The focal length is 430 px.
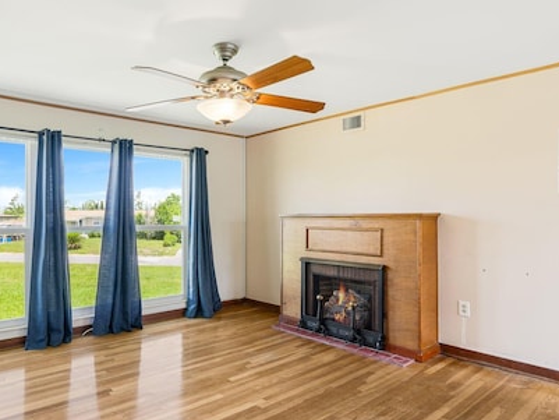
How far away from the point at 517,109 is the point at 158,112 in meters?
3.43

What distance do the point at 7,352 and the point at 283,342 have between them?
2.65m

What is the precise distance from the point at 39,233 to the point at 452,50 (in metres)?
3.86

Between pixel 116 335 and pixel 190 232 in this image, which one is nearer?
pixel 116 335

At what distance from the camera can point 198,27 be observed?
2.57 m

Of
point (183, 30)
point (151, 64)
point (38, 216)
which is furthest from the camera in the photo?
point (38, 216)

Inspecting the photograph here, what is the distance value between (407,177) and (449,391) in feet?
6.54

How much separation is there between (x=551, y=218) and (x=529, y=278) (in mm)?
502

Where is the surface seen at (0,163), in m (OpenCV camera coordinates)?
(-2.77, -0.46, 3.96)

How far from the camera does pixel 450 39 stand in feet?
9.71

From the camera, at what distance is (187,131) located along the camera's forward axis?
5.32 meters

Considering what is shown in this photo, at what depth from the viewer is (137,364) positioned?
11.6 ft

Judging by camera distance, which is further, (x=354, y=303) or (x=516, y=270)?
(x=354, y=303)

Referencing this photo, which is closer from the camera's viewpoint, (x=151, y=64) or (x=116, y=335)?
(x=151, y=64)

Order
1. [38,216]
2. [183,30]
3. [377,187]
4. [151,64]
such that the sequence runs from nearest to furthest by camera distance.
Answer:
[183,30], [151,64], [38,216], [377,187]

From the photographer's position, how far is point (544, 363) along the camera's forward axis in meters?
3.55

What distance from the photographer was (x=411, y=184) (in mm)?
4344

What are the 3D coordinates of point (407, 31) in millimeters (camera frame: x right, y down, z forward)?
(788, -1117, 2797)

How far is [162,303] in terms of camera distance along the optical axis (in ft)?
16.8

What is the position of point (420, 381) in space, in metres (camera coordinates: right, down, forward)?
(1.07, 1.33, 3.41)

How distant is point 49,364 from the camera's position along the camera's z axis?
3451 mm

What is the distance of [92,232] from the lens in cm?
452

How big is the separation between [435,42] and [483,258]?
6.23ft
